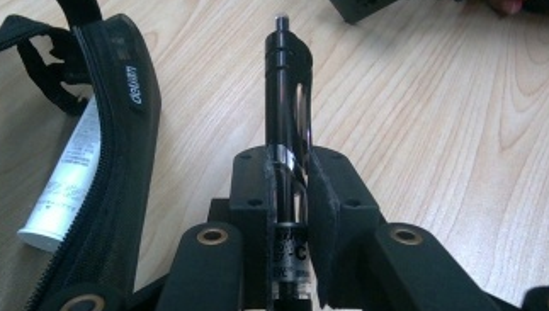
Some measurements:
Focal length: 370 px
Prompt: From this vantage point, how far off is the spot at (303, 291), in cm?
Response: It's about 8.9 cm away.

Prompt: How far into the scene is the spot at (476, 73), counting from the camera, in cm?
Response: The depth is 23.5 cm.

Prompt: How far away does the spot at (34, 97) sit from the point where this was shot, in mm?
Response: 215 mm from the camera.

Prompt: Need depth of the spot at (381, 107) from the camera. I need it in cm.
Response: Estimated at 21.8 cm.

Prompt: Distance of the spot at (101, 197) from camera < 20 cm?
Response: Yes.

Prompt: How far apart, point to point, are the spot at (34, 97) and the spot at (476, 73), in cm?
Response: It comes to 27.0 cm.

